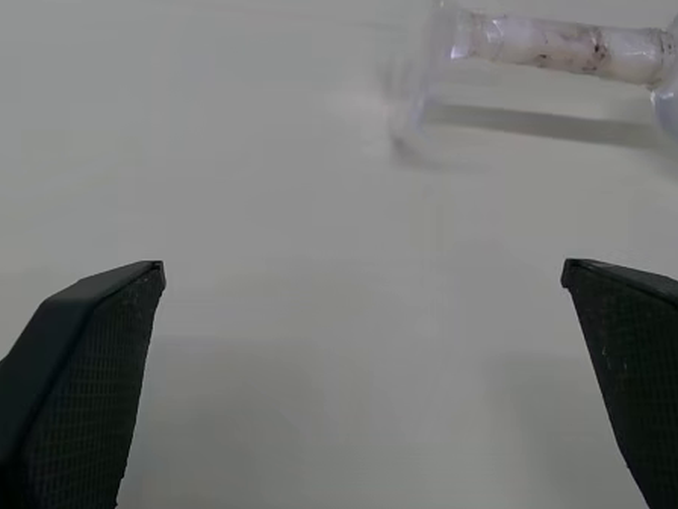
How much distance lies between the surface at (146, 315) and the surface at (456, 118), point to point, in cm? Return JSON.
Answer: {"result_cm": 16.6}
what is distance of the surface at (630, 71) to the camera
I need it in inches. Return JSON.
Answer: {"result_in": 7.8}
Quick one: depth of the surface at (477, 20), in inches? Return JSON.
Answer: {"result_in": 7.5}
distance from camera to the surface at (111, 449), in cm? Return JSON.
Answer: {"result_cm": 7.6}
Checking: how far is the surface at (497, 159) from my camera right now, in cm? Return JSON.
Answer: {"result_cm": 21.3}
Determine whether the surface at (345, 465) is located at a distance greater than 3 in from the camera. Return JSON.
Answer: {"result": true}
